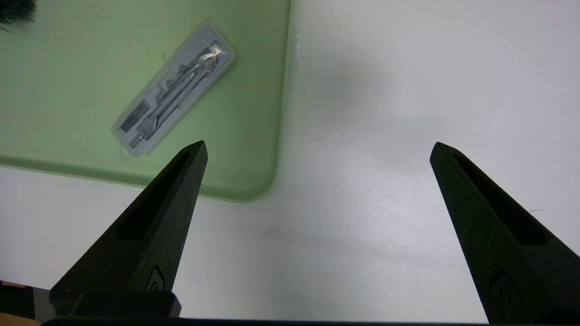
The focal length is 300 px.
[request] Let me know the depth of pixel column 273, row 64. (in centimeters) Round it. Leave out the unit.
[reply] 23
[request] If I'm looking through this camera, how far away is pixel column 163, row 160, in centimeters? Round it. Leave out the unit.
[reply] 26
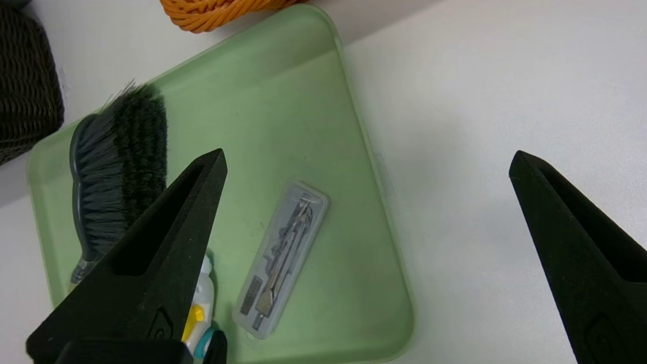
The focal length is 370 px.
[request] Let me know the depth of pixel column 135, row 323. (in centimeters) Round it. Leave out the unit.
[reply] 6
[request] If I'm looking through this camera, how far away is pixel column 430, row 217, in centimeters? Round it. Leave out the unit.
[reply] 25
